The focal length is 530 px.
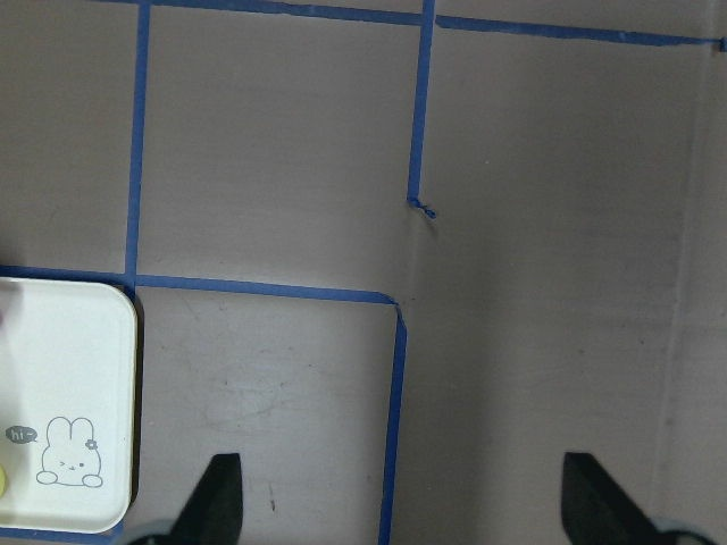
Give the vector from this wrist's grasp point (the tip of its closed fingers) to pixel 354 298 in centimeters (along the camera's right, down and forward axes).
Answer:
(-2.2, -3.7, 30.3)

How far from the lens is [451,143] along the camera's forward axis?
456 millimetres

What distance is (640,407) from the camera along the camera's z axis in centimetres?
47.1

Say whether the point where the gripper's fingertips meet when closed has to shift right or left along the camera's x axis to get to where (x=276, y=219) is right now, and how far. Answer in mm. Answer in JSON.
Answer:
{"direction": "left", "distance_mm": 91}

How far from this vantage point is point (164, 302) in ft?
1.521

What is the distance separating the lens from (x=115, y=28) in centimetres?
44.8

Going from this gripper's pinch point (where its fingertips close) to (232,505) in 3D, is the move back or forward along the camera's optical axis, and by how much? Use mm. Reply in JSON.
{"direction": "back", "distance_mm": 25}

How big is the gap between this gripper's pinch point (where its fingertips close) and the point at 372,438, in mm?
324

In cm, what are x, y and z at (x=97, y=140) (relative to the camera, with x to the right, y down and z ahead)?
(-23.2, -11.6, 45.4)

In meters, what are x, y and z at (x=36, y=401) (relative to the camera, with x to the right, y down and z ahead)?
(-0.293, 0.113, 0.467)

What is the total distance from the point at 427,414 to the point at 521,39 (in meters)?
0.337

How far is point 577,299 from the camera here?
0.464m

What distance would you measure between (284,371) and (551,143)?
12.09 inches

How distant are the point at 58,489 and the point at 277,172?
347mm

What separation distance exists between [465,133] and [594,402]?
10.43 inches

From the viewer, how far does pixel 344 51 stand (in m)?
0.451

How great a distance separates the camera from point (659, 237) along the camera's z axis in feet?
1.514

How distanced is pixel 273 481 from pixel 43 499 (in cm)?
20.8

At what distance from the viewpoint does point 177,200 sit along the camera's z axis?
1.503 ft

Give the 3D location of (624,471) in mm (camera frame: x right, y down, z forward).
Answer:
(233, 178, 474)

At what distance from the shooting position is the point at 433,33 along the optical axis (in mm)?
450

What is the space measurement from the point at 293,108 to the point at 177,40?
0.374 feet
